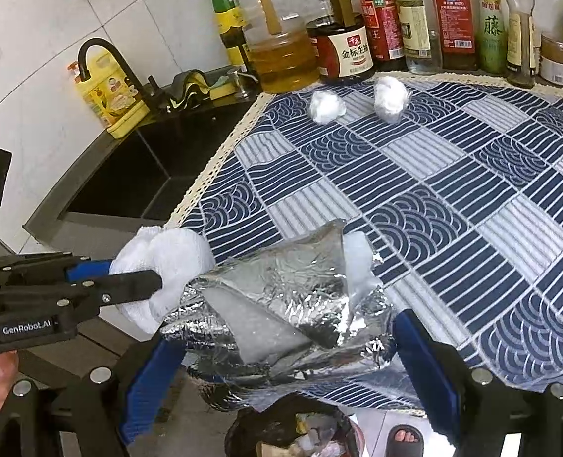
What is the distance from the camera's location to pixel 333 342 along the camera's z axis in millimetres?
81

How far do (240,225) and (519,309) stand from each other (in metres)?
0.28

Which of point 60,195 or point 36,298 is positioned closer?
point 36,298

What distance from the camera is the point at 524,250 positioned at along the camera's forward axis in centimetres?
19.5

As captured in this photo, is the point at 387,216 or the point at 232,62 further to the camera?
the point at 232,62

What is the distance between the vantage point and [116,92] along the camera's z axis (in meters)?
0.66

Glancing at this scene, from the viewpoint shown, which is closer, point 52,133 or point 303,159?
point 303,159

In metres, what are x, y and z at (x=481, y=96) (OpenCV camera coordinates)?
(0.290, -0.196, 0.343)

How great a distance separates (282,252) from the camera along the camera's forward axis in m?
0.10

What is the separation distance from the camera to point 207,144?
2.222ft

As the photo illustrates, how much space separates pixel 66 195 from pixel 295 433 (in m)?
0.75

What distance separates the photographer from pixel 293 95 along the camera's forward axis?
495 mm

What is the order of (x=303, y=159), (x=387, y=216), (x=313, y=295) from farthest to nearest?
(x=303, y=159) → (x=387, y=216) → (x=313, y=295)

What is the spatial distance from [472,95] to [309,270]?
42.9 cm

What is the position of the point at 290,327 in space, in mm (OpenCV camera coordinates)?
(3, 28, 83)

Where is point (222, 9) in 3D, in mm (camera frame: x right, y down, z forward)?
(-117, -423, 467)

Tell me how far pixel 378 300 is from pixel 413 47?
0.47m

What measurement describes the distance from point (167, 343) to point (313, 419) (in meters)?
0.53

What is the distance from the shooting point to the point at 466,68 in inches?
15.72

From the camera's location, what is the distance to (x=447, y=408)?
0.196ft

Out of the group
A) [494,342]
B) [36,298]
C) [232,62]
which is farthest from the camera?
[232,62]

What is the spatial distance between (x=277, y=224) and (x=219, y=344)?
223 millimetres

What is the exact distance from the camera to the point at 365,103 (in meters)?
0.41
